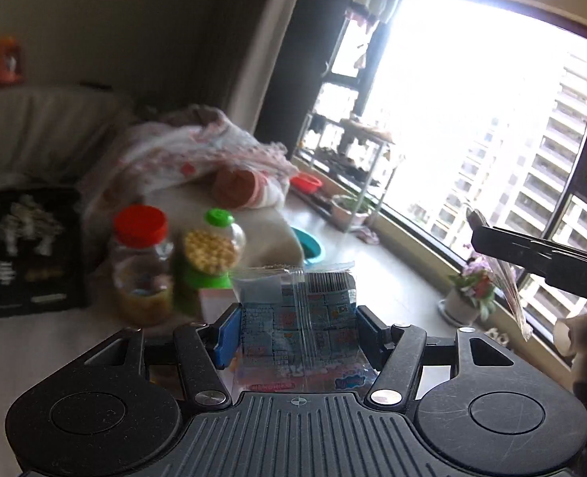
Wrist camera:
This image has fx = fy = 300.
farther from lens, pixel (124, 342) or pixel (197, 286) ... pixel (197, 286)
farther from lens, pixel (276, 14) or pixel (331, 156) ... pixel (331, 156)
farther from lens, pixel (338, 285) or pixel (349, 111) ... pixel (349, 111)
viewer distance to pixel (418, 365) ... 7.5 cm
